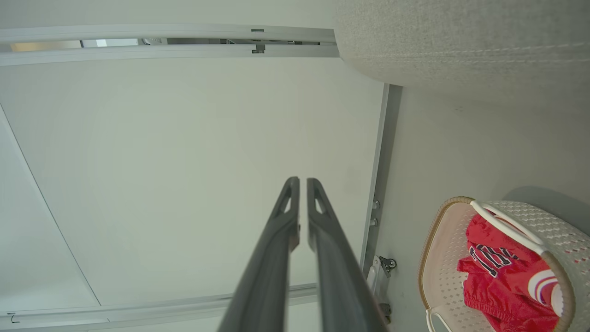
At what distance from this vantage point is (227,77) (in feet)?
2.191

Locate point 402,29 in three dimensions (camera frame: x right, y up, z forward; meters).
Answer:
(0.105, 0.134, 0.216)

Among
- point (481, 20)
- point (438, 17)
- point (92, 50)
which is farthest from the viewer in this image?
point (92, 50)

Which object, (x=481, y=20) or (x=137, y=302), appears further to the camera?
(x=137, y=302)

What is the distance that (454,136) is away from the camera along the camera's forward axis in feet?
1.831

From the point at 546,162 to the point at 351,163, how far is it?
512 mm

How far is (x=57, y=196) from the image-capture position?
0.740 m

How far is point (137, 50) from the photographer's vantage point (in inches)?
24.08

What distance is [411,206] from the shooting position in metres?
0.753

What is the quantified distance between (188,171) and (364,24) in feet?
2.257

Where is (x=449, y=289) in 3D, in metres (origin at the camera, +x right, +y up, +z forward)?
(0.342, -0.271, 0.487)

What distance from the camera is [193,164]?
0.759 metres

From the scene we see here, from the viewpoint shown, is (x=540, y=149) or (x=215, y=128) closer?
(x=540, y=149)

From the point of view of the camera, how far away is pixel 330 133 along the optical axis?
2.528ft

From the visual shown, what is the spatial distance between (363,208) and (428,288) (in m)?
0.432

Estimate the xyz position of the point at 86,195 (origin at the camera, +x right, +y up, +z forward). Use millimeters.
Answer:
(-714, -99, 751)

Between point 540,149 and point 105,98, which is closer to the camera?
point 540,149

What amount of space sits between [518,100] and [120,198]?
39.25 inches

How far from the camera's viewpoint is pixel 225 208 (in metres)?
0.837

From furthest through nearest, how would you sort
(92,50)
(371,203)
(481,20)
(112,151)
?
(371,203)
(112,151)
(92,50)
(481,20)

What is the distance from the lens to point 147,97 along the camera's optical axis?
66.2 cm

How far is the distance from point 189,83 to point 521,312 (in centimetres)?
90.7

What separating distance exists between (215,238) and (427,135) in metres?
0.826
